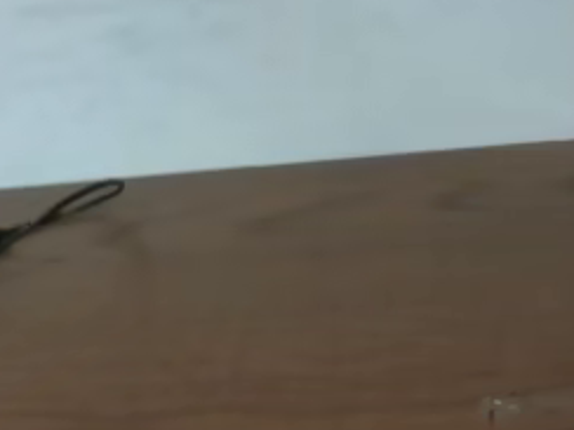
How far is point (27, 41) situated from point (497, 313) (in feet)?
1.366

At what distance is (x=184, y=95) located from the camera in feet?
2.020

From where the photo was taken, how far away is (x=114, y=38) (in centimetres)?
60.5

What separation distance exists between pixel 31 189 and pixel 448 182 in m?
0.348

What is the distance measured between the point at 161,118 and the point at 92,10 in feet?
0.298

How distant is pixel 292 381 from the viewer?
38.5 cm

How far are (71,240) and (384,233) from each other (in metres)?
0.228

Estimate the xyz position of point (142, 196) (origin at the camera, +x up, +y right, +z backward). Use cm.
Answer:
(1.4, -11.0, -62.2)

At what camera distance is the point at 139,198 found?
61.8 centimetres

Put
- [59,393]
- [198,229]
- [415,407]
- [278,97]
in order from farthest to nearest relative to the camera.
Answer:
1. [278,97]
2. [198,229]
3. [59,393]
4. [415,407]

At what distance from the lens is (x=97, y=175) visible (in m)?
0.660

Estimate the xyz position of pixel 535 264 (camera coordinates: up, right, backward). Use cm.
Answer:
(-2.9, 14.8, -43.8)

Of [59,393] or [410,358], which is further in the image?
[59,393]

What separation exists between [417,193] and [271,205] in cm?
10.7

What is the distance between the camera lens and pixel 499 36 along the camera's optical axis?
0.552 metres

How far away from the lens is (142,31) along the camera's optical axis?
1.963 feet

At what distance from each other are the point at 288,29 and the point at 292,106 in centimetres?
5.9

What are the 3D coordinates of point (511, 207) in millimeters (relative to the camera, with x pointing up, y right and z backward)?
(5, 153, -504)

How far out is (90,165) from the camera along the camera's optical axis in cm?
65.6

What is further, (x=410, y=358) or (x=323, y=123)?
(x=323, y=123)

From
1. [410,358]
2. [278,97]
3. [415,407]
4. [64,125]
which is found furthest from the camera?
[64,125]

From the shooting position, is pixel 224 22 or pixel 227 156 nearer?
pixel 224 22

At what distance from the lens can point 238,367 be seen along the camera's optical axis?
0.404 metres
